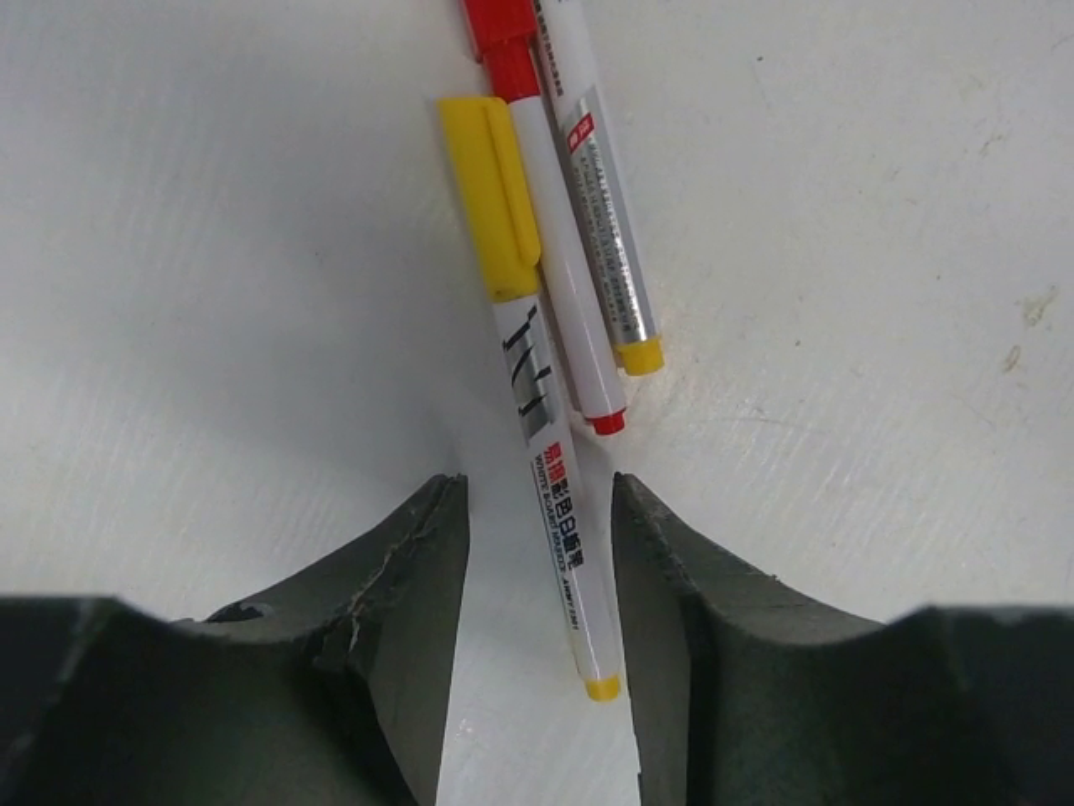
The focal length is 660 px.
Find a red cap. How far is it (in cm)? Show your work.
Position in the image: (500, 24)
Edges: (477, 54), (533, 40)
Span in the image = √((533 − 477)² + (54 − 40)²) = 58 px
Actual span ≈ 1.1 cm
Depth = focal length × actual span ÷ span in the image = 660 × 1.1 ÷ 58 = 12.5 cm
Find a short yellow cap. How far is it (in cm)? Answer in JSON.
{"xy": [601, 689], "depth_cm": 15.9}
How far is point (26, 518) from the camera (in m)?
0.141
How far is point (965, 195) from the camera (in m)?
0.151
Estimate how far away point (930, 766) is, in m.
0.033
